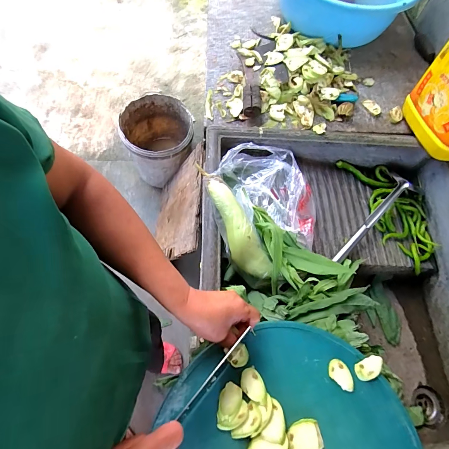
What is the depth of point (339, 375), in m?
0.40
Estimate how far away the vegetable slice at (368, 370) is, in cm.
41.1
